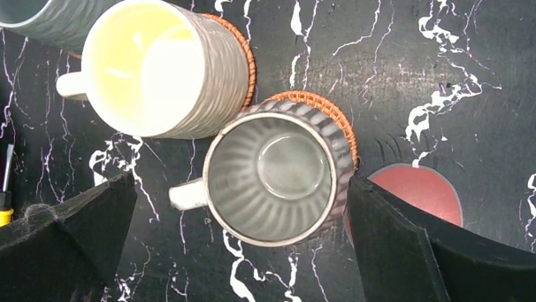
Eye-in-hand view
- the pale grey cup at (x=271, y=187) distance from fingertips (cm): 16.6
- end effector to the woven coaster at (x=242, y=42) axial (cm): 18.5
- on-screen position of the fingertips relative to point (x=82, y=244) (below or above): above
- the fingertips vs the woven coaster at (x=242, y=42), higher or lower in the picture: lower
